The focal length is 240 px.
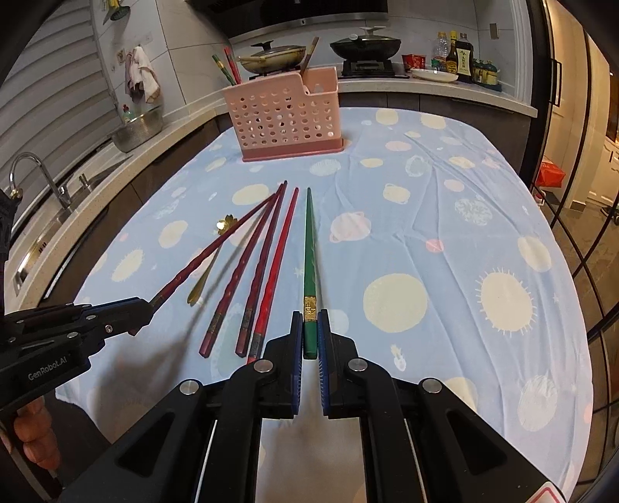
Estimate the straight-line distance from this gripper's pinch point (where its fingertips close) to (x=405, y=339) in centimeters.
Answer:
7.5

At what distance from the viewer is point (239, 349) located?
0.17 m

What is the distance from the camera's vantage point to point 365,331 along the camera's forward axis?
16.7 cm

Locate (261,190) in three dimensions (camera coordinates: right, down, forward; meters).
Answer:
(-0.068, -0.096, 0.318)

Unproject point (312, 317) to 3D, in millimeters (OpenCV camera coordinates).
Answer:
(1, 30, 125)

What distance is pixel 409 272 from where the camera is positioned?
7.64 inches

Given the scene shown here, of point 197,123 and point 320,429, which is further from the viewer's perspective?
point 197,123

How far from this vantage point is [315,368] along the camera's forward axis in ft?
0.51

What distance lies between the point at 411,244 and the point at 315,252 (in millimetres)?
92

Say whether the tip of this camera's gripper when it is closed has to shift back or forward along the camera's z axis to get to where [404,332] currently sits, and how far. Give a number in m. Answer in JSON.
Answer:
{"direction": "forward", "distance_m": 0.031}

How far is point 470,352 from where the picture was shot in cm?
13.7

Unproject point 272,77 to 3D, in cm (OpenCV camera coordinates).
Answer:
(-5.8, -27.0, 27.8)

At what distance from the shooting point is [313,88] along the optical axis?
335 millimetres

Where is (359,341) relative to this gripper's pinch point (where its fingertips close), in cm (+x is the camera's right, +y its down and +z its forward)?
(3.4, 2.2, 3.3)

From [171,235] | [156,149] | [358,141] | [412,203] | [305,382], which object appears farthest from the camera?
[156,149]

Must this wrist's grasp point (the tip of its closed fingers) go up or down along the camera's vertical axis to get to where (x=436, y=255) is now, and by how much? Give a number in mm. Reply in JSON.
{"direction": "up", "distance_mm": 40}

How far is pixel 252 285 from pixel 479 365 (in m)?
0.20

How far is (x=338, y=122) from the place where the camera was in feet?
1.11

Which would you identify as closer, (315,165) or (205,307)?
(205,307)

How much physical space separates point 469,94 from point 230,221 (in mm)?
891

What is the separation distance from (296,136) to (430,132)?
0.28 metres

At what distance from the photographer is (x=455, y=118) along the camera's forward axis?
2.133ft

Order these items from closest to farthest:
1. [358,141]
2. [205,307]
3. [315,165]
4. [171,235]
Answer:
1. [205,307]
2. [171,235]
3. [315,165]
4. [358,141]

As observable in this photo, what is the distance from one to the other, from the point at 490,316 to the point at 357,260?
129mm

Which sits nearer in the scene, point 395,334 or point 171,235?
point 395,334

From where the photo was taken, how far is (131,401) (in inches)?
5.55

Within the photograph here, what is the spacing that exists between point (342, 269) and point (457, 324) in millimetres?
108
